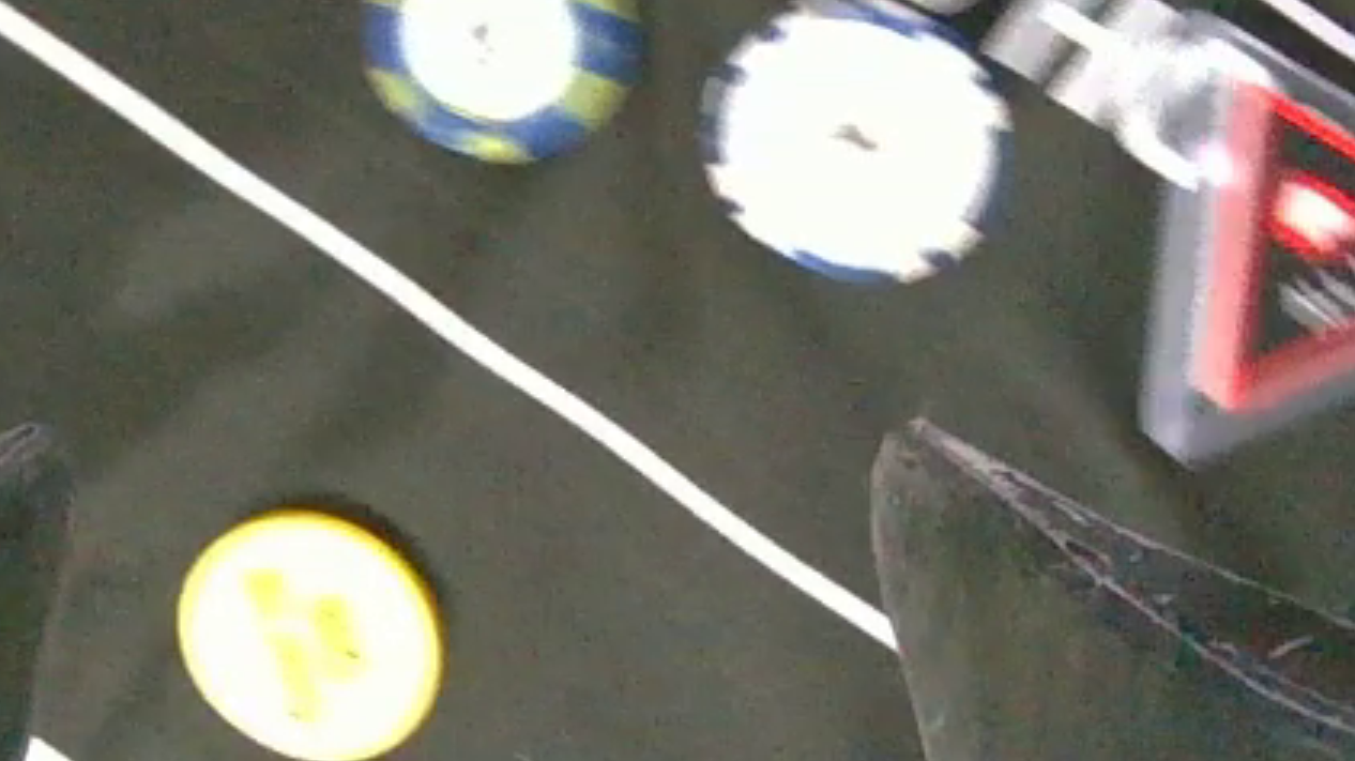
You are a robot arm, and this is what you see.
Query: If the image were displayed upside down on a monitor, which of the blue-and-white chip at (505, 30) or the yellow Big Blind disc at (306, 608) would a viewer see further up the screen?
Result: the yellow Big Blind disc
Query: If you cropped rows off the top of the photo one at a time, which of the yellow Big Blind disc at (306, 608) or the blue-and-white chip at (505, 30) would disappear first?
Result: the blue-and-white chip
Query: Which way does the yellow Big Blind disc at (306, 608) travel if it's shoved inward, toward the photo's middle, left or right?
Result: right
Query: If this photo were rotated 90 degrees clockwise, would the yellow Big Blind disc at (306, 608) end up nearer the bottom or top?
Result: top
